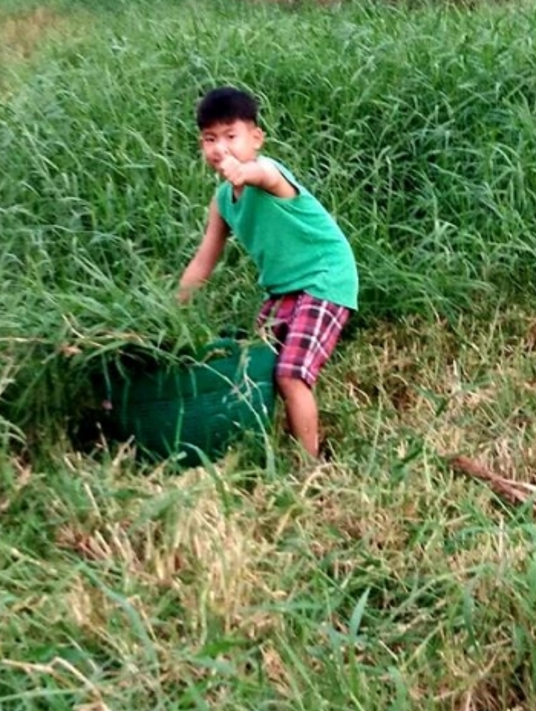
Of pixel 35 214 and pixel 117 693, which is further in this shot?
pixel 35 214

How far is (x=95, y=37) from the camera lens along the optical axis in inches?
284

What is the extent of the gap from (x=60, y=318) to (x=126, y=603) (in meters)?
1.39

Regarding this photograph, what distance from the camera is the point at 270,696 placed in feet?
7.63

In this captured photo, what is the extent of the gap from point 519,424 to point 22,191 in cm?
208

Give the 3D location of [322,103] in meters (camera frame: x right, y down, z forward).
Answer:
(0.23, -1.06, 5.35)

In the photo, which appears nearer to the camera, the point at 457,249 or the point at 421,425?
the point at 421,425

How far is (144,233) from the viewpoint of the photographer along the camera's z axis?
177 inches

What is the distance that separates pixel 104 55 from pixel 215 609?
4470mm

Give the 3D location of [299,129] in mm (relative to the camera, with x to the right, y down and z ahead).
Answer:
(126, -922, 5202)

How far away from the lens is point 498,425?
366 cm

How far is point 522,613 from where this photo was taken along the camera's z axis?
2575 mm

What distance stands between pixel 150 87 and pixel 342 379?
84.7 inches

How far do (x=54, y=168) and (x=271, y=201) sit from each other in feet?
4.87

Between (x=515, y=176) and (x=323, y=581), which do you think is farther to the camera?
(x=515, y=176)

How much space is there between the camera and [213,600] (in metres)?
2.55

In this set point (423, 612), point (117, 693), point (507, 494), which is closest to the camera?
point (117, 693)

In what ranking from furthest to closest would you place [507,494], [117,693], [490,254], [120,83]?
[120,83]
[490,254]
[507,494]
[117,693]

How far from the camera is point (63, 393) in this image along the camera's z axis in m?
3.43

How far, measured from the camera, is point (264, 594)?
8.72ft

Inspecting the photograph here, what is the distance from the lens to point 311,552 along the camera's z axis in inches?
113

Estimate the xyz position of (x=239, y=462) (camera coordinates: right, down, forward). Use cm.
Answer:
(-8, 29, 339)

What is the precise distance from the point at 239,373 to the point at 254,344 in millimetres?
113
